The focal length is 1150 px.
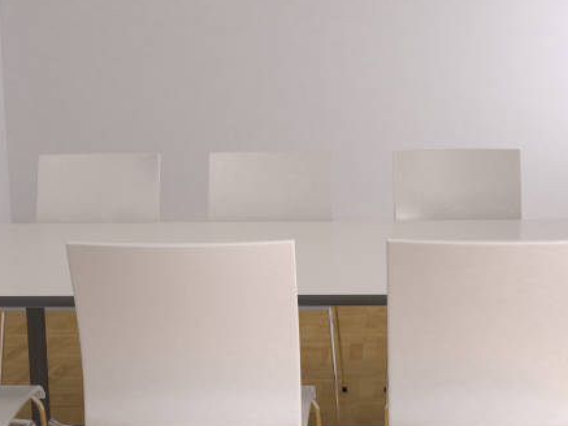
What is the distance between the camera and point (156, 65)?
879 cm

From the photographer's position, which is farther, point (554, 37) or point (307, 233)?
point (554, 37)

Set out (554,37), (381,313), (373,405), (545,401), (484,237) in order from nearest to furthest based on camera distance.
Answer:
(545,401) < (484,237) < (373,405) < (381,313) < (554,37)

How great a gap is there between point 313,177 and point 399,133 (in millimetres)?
4421

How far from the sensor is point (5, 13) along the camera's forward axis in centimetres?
884

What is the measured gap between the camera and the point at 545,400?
7.87 feet

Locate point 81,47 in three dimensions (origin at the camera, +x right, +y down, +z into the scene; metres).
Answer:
(-1.54, -1.26, 8.82)

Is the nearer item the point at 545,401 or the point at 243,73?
the point at 545,401

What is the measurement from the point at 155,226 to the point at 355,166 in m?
4.93

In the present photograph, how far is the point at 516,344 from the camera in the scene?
2.37 metres

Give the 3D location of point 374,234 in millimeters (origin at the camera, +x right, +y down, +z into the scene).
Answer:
(291, 69, 3670)

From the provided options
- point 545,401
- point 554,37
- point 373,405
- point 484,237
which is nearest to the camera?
point 545,401

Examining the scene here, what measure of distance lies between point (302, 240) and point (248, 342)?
3.82 ft

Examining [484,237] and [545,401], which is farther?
[484,237]

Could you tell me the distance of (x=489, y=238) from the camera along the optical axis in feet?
11.6

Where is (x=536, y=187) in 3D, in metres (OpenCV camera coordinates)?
(1.90, -0.19, 8.65)

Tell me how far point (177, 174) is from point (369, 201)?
149 cm

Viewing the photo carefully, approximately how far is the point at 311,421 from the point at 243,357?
1714mm

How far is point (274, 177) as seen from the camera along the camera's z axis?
439cm

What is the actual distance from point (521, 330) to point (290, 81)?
6.48 metres

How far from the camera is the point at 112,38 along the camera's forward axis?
879cm

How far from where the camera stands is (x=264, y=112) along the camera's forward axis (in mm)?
8763

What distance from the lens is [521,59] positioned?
8.52m
